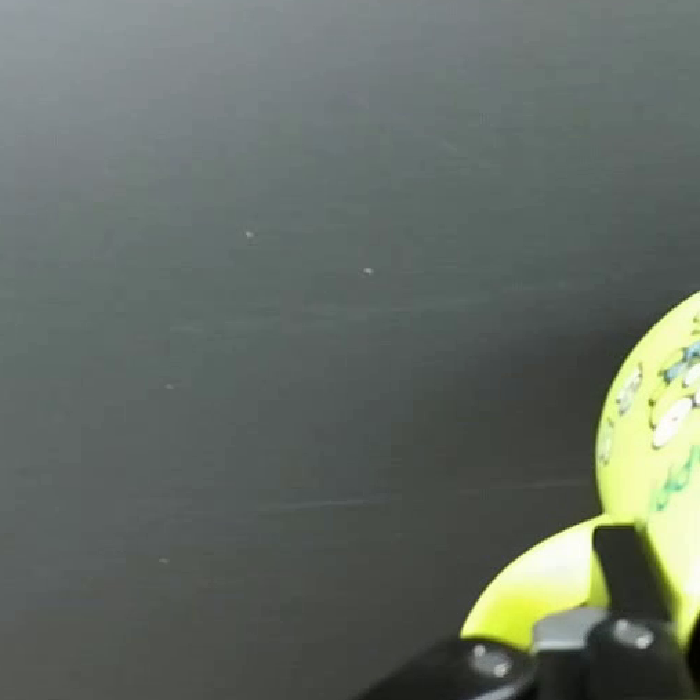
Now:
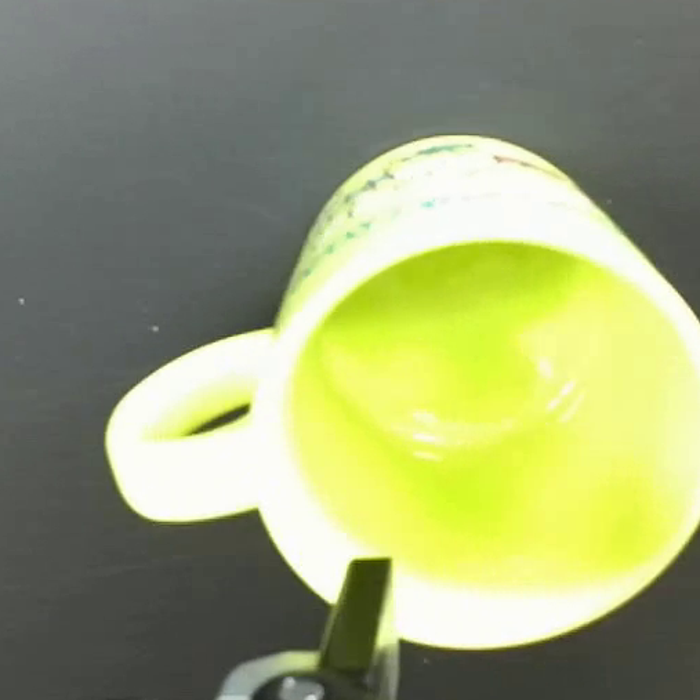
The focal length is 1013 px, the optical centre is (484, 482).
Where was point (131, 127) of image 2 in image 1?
[364, 65]
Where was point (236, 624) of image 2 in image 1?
[408, 566]
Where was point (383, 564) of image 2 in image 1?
moved
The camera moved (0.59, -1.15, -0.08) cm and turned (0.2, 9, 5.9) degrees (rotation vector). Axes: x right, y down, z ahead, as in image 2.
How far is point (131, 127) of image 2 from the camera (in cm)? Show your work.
Match in image 1: (364, 65)
Lens distortion: small
Corrected for the turn = (364, 65) rotated by (-0.2, -9, -5.9) degrees = (155, 78)
Shift in y = 78 - 127 = -49 px
Pixels from centre = 78 - 482 = -404 px
Depth = (focal length * move down - pixels from centre * move ahead) / shift = (1013 * (-1.15) - (-404) * (-0.08)) / (-49) = (-1164.95 - 32.32) / (-49) = -1197.27 / (-49) = 24.4 cm
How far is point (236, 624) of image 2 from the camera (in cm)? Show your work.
Match in image 1: (408, 566)
Lens distortion: small
Corrected for the turn = (408, 566) rotated by (-0.2, -9, -5.9) degrees = (255, 587)
Shift in y = 587 - 624 = -37 px
Pixels from centre = 587 - 482 = 105 px
Depth = (focal length * move down - pixels from centre * move ahead) / shift = (1013 * (-1.15) - 105 * (-0.08)) / (-37) = (-1164.95 - (-8.4)) / (-37) = -1156.55 / (-37) = 31.3 cm
